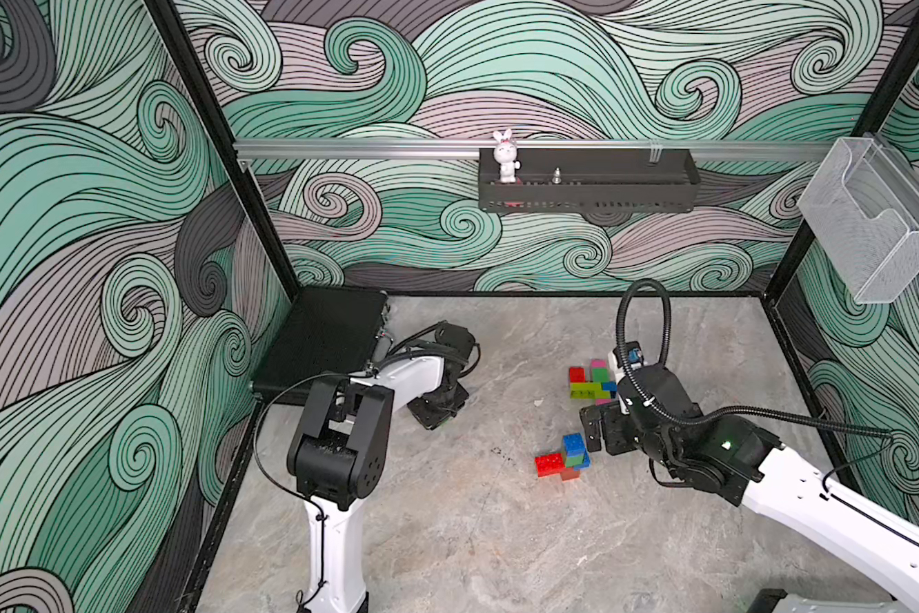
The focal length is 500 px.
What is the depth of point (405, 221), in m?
1.132
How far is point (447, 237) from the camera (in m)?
1.162
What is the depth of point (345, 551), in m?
0.597
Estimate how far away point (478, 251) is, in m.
1.184
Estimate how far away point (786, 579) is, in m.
0.817
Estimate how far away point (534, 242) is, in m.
1.171
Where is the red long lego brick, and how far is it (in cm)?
(550, 464), 88.6 cm
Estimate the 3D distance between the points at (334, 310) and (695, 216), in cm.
83.8
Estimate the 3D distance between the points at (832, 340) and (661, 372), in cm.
70.5
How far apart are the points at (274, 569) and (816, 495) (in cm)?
80.4
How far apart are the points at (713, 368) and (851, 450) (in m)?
0.300
